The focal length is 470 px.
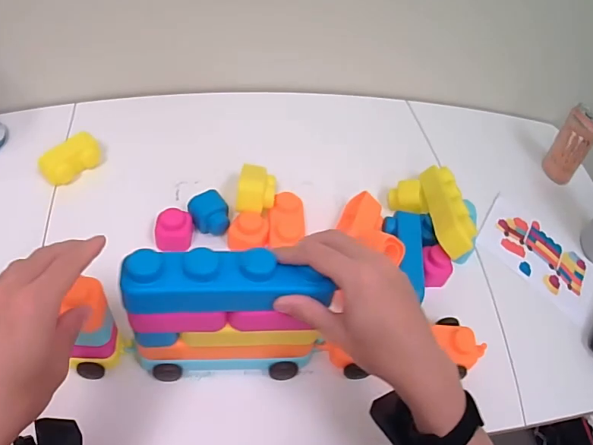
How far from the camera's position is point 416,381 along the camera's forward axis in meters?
0.325

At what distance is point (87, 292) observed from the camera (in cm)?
36.5

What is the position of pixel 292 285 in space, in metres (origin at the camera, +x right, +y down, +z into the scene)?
(-0.003, 0.050, 0.371)

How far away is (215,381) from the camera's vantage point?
46.7 centimetres

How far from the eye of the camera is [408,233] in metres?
0.586

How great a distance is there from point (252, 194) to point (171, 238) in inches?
4.38

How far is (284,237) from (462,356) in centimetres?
25.4

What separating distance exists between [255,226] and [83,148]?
0.282 metres

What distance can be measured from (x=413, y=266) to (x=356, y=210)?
0.326ft

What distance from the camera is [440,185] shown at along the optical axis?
62.8 centimetres

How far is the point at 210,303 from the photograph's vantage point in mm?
366

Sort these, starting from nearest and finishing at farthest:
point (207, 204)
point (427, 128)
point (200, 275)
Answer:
point (200, 275)
point (207, 204)
point (427, 128)

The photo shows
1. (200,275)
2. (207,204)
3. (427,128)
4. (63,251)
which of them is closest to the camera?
(63,251)

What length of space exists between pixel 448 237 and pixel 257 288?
0.955 feet

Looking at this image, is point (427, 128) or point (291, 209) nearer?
point (291, 209)

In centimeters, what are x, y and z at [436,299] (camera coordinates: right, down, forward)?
(18.2, 9.0, 57.5)

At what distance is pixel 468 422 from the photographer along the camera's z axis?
333mm

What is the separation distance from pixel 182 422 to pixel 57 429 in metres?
0.204

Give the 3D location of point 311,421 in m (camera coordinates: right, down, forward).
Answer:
(0.022, 0.208, 0.465)

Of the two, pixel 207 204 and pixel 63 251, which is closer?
pixel 63 251

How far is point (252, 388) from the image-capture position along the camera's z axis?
0.472 m

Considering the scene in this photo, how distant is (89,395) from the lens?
1.407ft

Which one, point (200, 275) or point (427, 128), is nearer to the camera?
point (200, 275)
